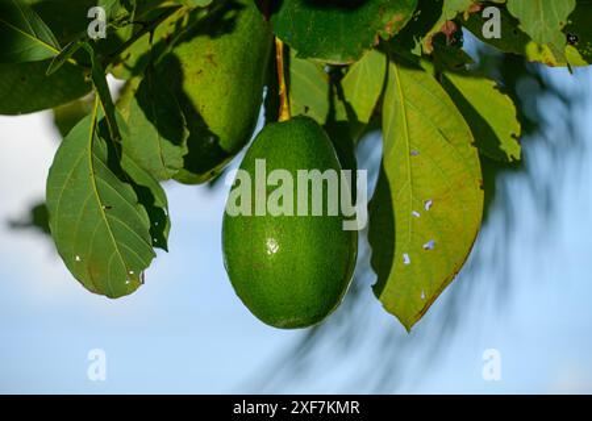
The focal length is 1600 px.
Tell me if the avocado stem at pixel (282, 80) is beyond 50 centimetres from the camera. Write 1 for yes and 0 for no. 1
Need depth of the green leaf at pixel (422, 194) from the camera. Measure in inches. Approx. 38.1 inches.
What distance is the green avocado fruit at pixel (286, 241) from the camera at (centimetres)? Approx. 92.5 centimetres.
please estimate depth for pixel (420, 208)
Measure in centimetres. Approx. 96.6 centimetres.
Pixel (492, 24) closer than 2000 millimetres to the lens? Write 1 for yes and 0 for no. 1
